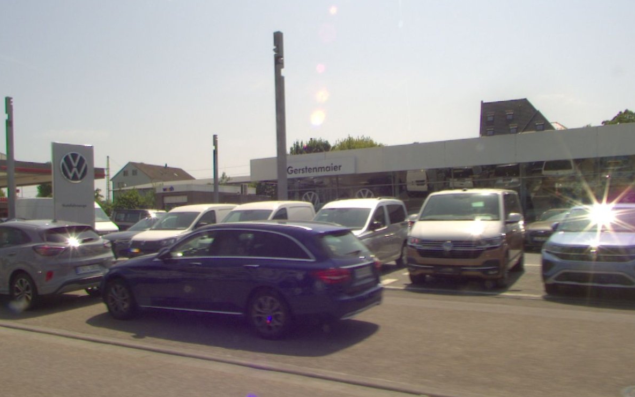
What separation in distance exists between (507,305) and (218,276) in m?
4.87

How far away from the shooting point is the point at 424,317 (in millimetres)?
7880

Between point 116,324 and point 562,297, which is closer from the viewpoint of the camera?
point 116,324

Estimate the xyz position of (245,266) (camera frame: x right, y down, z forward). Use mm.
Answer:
(-954, 858, 6814)

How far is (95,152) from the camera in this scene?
1671 centimetres

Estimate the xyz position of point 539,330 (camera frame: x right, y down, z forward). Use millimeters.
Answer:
(2909, 1685, 7072)

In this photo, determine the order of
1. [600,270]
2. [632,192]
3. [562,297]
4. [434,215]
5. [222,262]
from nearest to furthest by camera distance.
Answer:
[222,262] → [600,270] → [562,297] → [434,215] → [632,192]

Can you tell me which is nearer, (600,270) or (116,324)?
(116,324)

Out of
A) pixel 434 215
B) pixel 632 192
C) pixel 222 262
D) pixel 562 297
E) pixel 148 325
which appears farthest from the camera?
pixel 632 192

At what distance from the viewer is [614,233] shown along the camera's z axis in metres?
9.40

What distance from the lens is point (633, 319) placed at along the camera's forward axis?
7734 mm

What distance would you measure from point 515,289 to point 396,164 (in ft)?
48.8

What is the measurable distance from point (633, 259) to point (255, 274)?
6.07 m

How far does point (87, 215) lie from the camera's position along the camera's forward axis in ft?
53.8

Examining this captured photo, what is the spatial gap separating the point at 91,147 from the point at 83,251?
826 cm

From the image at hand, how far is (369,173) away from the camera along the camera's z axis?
25.5 metres

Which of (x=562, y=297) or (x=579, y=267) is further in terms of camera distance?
(x=562, y=297)

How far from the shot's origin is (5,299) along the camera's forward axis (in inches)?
399

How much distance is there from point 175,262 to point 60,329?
6.59 feet

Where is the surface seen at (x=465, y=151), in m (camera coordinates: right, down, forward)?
(6.38, -1.93, 23.37)

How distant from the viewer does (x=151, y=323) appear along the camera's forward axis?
7.77 metres

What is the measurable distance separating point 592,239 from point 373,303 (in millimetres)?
4510

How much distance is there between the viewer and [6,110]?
25.9 metres
